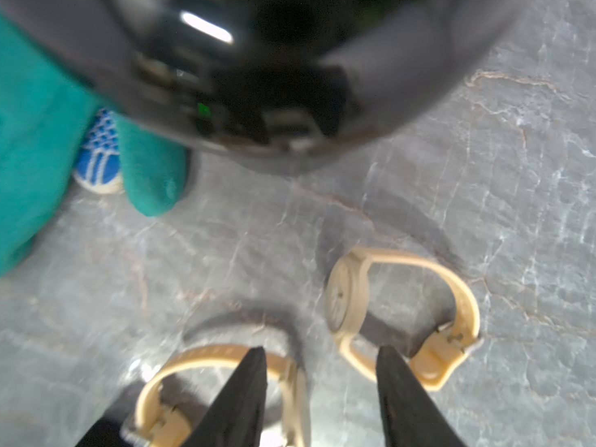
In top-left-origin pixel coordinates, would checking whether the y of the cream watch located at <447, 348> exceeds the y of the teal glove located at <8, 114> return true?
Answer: yes
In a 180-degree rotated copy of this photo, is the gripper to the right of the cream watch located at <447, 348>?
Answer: yes
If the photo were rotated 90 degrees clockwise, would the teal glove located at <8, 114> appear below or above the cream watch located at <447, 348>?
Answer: above
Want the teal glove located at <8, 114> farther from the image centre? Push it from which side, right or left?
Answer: right
